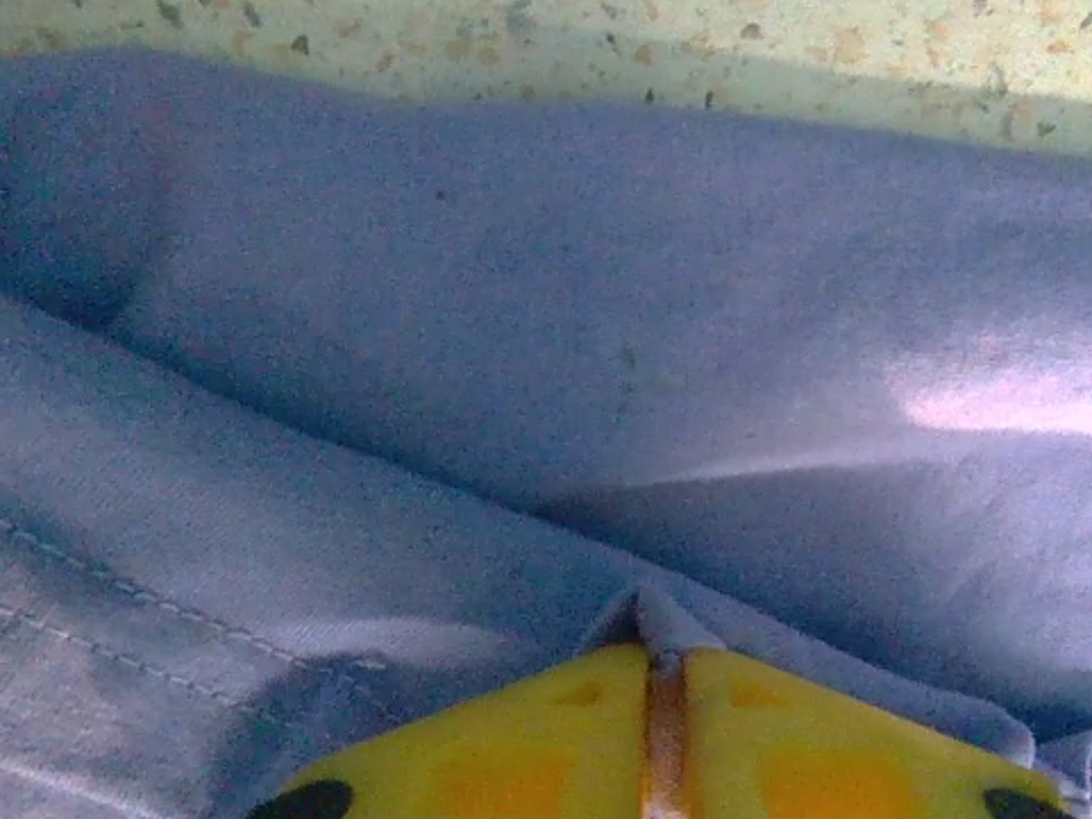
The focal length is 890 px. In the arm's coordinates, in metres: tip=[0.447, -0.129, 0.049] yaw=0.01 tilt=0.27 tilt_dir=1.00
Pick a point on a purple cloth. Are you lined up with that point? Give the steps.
Purple cloth: pixel (609, 395)
Going straight down, the gripper lands at: (652, 638)
Offset right in the image ~ -0.004 m
Offset up in the image ~ 0.026 m
Image right, in the arm's axes = (cos(yaw), sin(yaw)) = (cos(0.01), sin(0.01)) = (1.000, 0.010)
Image up, in the arm's axes = (-sin(yaw), cos(yaw)) = (-0.010, 1.000)
Move = offset right * image right + offset up * image up = -0.004 * (1.000, 0.010) + 0.026 * (-0.010, 1.000) = (-0.004, 0.026) m
Goal = tip + move = (0.447, -0.129) + (-0.004, 0.026) = (0.443, -0.103) m
Distance to move = sqrt((-0.004)**2 + 0.026**2) = 0.026 m
Lined up (within 0.02 m)? 0.026 >= 0.02, so no
